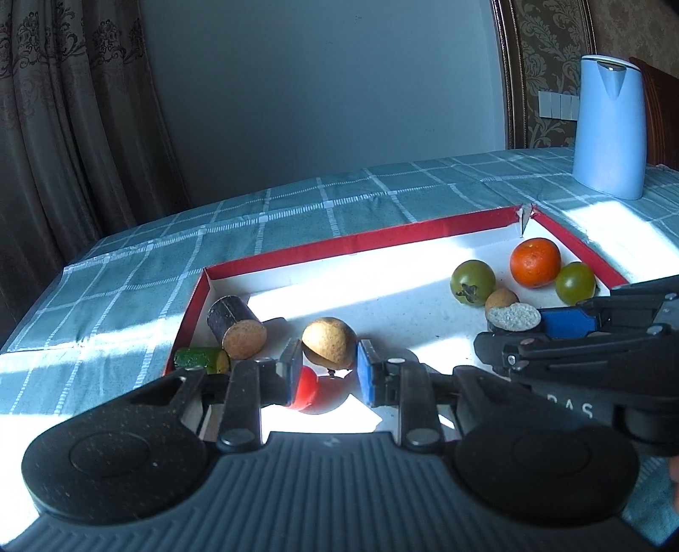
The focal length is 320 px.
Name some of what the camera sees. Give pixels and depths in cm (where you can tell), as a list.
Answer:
- red cherry tomato (305, 387)
- teal checked tablecloth (298, 211): 43.0 cm
- red-rimmed tray (340, 246): 27.5 cm
- light blue kettle (608, 126)
- tan round fruit (330, 342): 17.5 cm

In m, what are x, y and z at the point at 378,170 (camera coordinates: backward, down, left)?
(-0.557, -0.180, -0.087)

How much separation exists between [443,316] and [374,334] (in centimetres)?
5.2

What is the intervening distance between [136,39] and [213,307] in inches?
51.65

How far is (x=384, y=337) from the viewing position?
212 millimetres

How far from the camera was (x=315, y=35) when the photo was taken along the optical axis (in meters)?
0.849

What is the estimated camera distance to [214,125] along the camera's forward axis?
1.054 m

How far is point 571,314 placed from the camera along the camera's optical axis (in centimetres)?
13.8

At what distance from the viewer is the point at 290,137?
1.061 meters

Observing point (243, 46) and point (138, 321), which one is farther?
point (243, 46)

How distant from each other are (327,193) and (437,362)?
35.6cm

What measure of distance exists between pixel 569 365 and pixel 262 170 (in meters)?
1.180

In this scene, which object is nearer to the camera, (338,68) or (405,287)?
(405,287)

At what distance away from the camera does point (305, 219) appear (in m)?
0.411

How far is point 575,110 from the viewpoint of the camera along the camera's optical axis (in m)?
0.734

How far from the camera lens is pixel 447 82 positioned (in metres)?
0.872

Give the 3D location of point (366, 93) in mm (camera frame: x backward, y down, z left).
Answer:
(-943, -592, -118)

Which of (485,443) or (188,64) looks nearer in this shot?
(485,443)
